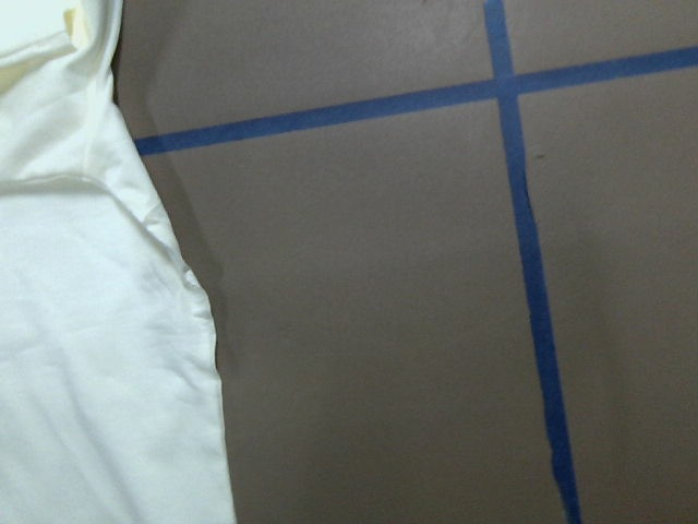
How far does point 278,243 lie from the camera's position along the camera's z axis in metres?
0.261

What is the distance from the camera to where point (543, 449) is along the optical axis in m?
0.241

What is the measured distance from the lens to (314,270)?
0.848ft

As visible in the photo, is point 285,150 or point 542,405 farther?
point 285,150

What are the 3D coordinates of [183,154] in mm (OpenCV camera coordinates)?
(-89, -57, 270)

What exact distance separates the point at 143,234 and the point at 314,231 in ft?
0.297

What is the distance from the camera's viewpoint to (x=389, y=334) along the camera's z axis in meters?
0.252

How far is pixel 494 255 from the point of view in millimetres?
249

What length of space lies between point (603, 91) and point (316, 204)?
0.152 meters

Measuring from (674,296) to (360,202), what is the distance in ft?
0.514

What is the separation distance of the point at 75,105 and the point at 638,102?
290mm

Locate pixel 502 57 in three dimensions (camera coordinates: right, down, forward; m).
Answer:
(0.076, -0.102, 0.254)

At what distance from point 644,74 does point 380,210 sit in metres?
0.145

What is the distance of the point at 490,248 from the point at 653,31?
0.437 feet

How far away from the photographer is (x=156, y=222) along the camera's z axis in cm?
25.7

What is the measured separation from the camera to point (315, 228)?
259mm

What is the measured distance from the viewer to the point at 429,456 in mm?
246

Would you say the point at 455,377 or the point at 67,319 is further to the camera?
the point at 67,319

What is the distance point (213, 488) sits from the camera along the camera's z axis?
10.06 inches

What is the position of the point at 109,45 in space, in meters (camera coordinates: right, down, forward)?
(-0.132, -0.117, 0.275)

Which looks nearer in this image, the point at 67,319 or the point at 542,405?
the point at 542,405
